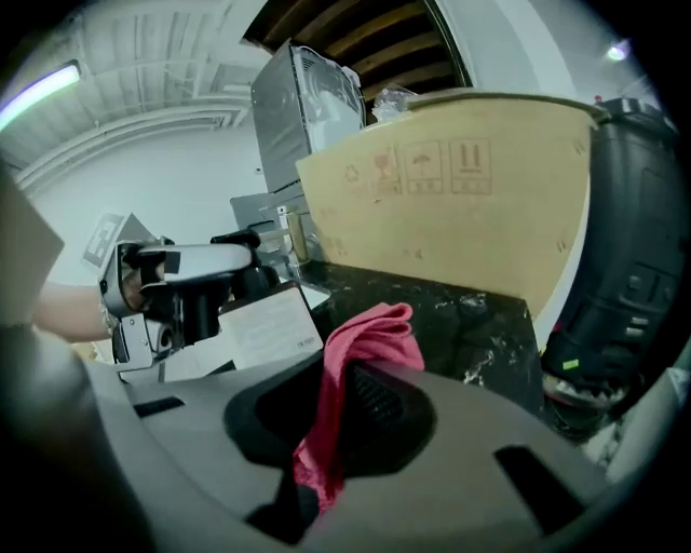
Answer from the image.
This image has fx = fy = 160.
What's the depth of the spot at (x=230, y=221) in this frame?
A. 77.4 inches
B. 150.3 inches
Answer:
A.
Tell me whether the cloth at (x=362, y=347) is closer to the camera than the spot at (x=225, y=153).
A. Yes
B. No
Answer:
A.
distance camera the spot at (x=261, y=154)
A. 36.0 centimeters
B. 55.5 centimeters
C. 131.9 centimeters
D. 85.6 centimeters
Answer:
D.
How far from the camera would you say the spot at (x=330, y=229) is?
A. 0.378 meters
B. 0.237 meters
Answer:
A.
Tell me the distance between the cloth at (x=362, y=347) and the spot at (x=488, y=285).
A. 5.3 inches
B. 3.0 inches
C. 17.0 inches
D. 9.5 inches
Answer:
D.
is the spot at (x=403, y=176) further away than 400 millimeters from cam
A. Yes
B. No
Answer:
B.
